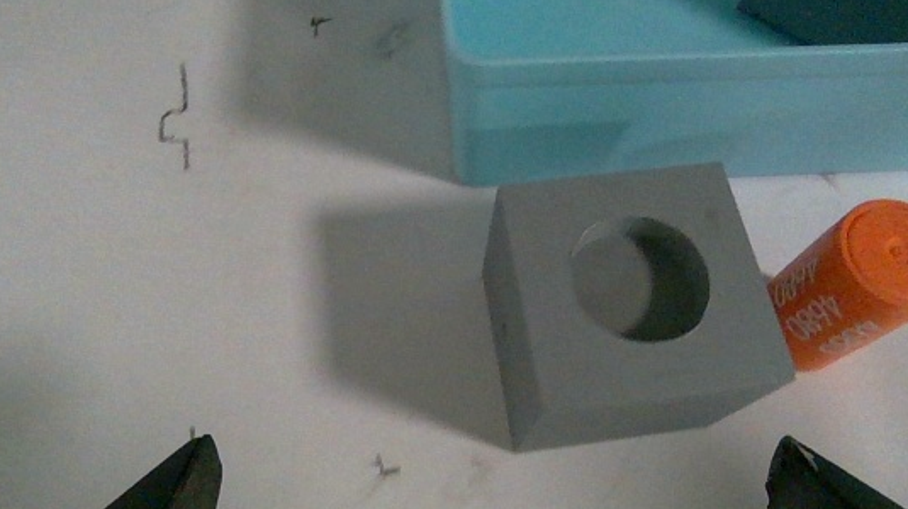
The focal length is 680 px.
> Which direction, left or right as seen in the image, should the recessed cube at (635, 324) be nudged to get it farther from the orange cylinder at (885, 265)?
left
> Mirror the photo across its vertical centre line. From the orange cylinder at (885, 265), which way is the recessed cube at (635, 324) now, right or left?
right
